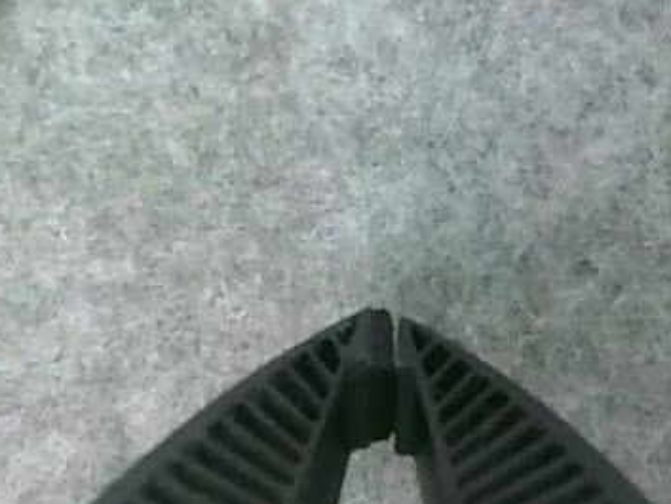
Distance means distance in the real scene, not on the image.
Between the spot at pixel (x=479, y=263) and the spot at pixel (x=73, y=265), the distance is 6.7 centimetres.
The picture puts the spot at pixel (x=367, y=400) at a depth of 11.7 centimetres.
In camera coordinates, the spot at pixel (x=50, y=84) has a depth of 15.0 centimetres.
